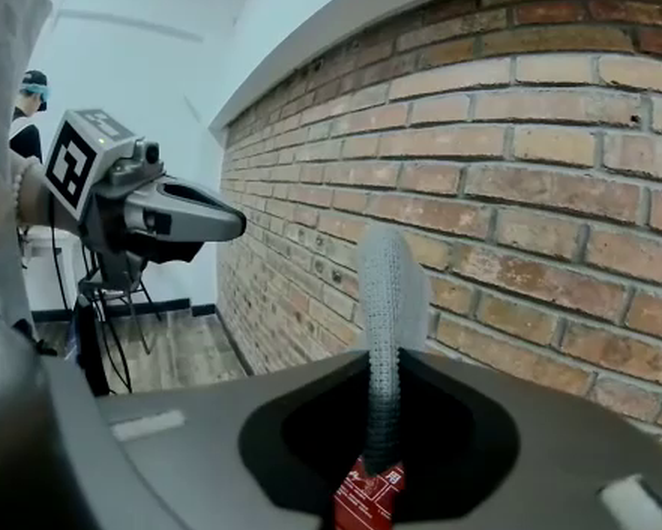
i need the depth for the spot at (306, 377)
[centimetres] Just the number. Answer: 8.1
depth from camera for the spot at (311, 242)
[centimetres] Just the number. Answer: 61.5
Say how much deeper the spot at (227, 101) sits than the point at pixel (385, 310). [centimetres] Just the number. Answer: 85.4
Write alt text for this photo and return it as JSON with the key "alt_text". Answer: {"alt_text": "Wrist-level view of a gripper with a grey textured finger touching a small red item, with another handheld device and a person in the background"}
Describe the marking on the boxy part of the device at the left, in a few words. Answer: Black-and-white square fiducial marker
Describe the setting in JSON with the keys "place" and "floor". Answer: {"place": "indoor room with a brick wall and white walls", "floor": "grey wood-look planks"}
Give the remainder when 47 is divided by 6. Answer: 5
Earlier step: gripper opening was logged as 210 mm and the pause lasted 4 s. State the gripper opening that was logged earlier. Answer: 210 mm
Now find how far the spot at (515, 356) is from the point at pixel (385, 310). [centimetres] Just the number. Answer: 28.2
